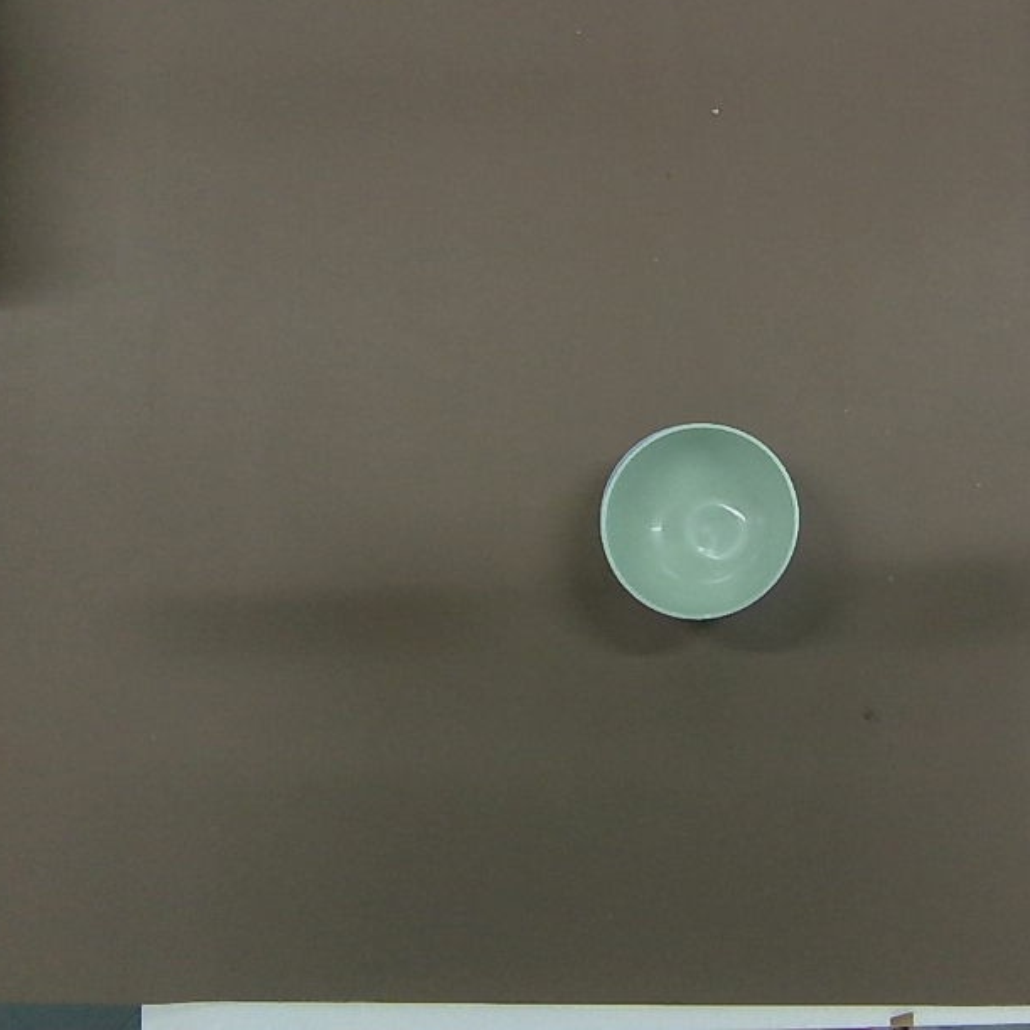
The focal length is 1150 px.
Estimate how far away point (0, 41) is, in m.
0.891
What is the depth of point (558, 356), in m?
0.868
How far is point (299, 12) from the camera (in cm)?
89.2
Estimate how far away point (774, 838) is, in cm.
82.1
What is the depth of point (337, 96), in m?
0.888
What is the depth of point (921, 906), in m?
0.816
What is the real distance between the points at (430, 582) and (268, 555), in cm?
12.1
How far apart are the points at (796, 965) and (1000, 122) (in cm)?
63.9
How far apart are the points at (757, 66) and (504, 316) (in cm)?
27.3
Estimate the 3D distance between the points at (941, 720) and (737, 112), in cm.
48.0
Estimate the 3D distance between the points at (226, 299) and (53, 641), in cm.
27.9
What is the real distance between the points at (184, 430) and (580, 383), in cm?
29.4
